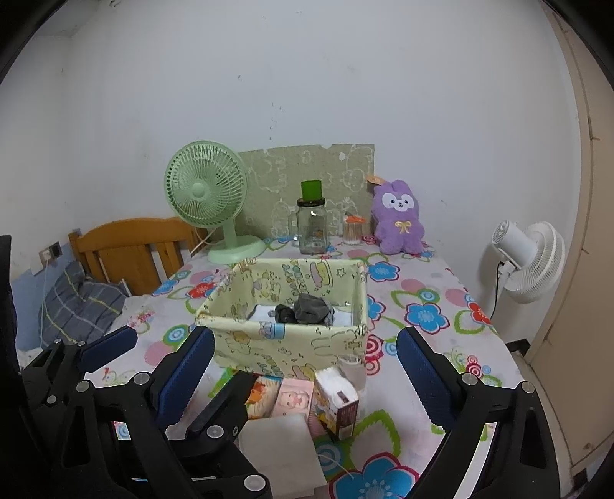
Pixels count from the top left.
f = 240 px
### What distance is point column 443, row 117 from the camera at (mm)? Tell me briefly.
Depth: 528 mm.

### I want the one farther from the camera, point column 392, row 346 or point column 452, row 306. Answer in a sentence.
That's point column 452, row 306.

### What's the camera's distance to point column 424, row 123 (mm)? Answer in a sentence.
That's 549 mm.

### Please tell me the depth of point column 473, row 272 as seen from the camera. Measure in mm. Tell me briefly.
Looks like 734 mm.

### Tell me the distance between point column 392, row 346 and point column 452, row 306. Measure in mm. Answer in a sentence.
That's roughly 163 mm.

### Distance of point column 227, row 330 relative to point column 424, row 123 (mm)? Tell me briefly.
Estimated: 728 mm.

